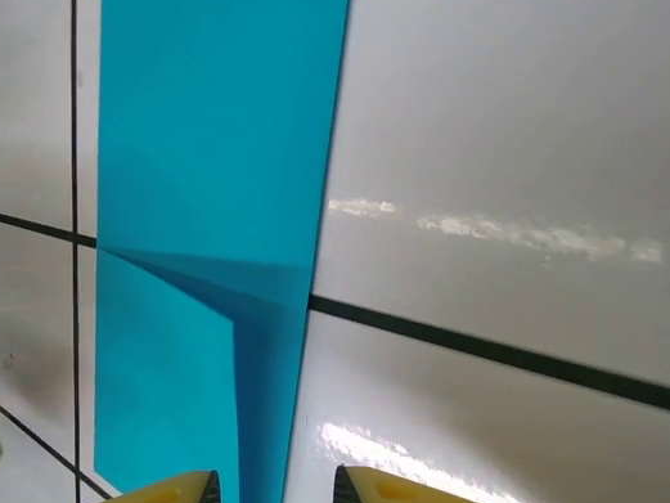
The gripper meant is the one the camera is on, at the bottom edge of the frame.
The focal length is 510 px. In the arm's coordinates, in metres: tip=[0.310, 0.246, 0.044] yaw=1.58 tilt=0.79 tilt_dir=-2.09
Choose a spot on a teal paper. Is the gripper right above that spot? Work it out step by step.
Teal paper: pixel (217, 99)
Where the gripper would land: (369, 444)
Offset right in the image ≈ -0.042 m
Offset up in the image ≈ 0.085 m
Image right, in the arm's axes = (cos(yaw), sin(yaw)) = (cos(1.58), sin(1.58)) = (-0.009, 1.000)
Image up, in the arm's axes = (-sin(yaw), cos(yaw)) = (-1.000, -0.009)
Move = offset right · image right + offset up · image up = -0.042 · (-0.009, 1.000) + 0.085 · (-1.000, -0.009) = (-0.085, -0.043) m
Goal = tip + move = (0.310, 0.246) + (-0.085, -0.043) = (0.225, 0.203) m
Distance to move = √((-0.085)² + (-0.043)²) = 0.095 m
Lined up (within 0.02 m)? 0.095 ≥ 0.02, so no
